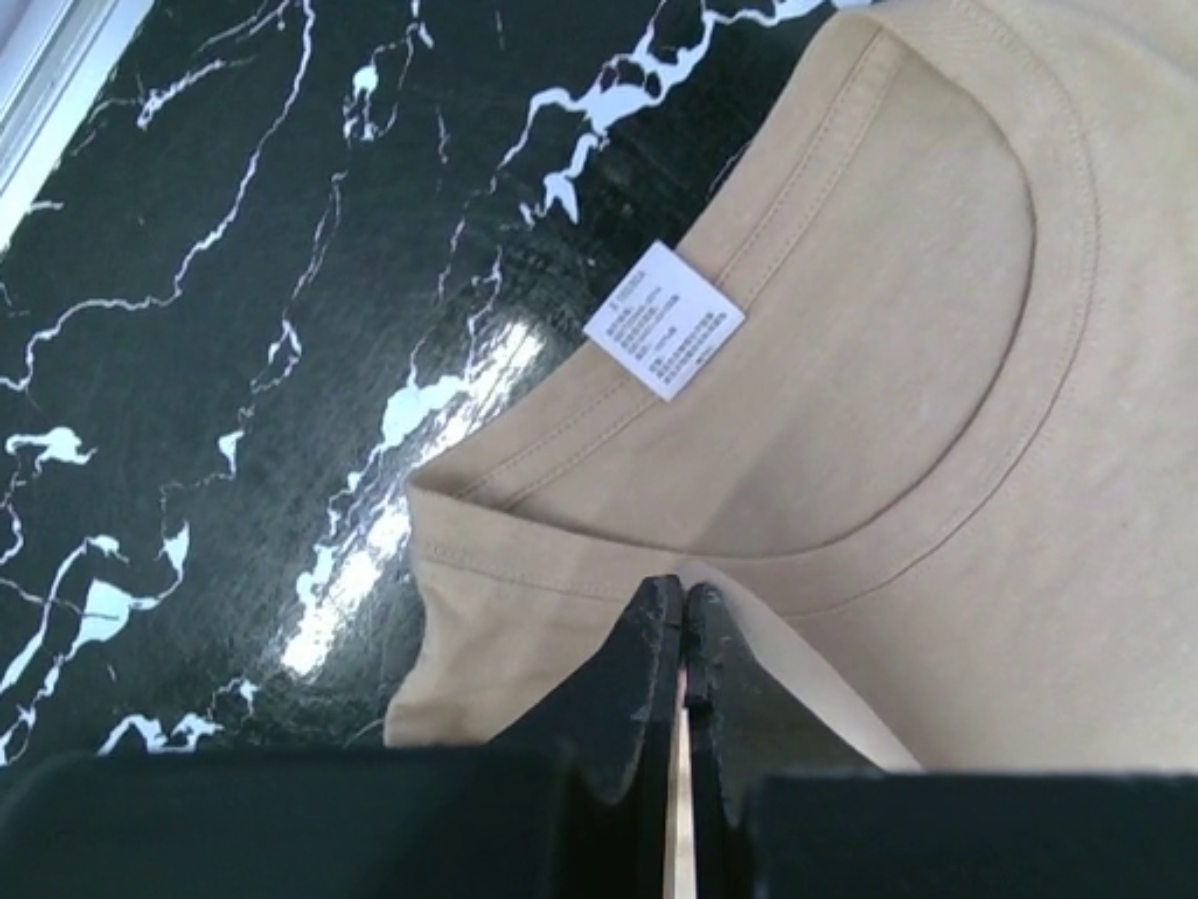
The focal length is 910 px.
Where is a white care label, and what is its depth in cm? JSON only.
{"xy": [666, 318], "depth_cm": 23.7}
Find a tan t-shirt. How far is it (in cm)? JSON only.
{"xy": [1061, 430], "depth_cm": 24.9}
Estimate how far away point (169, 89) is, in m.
0.233
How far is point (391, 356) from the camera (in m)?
0.246
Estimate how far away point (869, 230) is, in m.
0.240
